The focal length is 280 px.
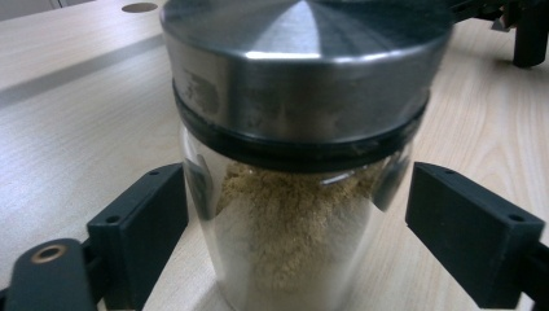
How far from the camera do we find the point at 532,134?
0.262 meters

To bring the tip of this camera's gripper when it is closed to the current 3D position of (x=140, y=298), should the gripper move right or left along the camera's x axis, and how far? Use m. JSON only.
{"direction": "left", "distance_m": 0.043}

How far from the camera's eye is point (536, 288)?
2.49 inches

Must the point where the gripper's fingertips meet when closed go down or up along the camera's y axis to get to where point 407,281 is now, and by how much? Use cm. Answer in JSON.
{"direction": "down", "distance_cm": 6.1}

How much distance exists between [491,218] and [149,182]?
91 mm

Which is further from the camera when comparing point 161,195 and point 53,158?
point 53,158

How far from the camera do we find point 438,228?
87 millimetres

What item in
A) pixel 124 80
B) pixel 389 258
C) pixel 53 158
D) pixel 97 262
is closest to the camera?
pixel 97 262

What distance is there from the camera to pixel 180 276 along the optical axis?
15.6cm

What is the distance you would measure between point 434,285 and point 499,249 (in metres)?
0.102

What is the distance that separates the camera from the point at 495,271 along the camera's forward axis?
6.8cm

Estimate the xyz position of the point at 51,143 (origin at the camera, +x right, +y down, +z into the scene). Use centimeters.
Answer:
(-19.2, -1.1, 23.9)

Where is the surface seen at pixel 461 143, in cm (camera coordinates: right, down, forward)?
(16.8, -1.1, 25.1)

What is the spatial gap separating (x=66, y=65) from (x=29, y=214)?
241 millimetres

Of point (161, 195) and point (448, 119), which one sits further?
point (448, 119)

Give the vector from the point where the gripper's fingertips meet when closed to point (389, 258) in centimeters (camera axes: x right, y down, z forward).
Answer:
(5.7, 5.2, 4.9)

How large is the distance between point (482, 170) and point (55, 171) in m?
0.334

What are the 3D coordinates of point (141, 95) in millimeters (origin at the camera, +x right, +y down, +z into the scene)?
(-143, -65, 302)

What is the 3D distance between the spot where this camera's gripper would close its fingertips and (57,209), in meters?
0.176

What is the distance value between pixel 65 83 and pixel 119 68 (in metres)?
0.061

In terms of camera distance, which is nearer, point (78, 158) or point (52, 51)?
point (78, 158)

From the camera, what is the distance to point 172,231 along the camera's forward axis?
0.284 ft

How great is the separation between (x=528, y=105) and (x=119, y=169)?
0.409 meters

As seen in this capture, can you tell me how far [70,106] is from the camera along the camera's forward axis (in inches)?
11.03

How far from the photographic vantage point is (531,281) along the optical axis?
64mm

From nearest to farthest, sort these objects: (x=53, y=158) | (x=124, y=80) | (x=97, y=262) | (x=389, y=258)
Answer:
(x=97, y=262) < (x=389, y=258) < (x=53, y=158) < (x=124, y=80)

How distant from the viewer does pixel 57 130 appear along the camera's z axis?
0.252m
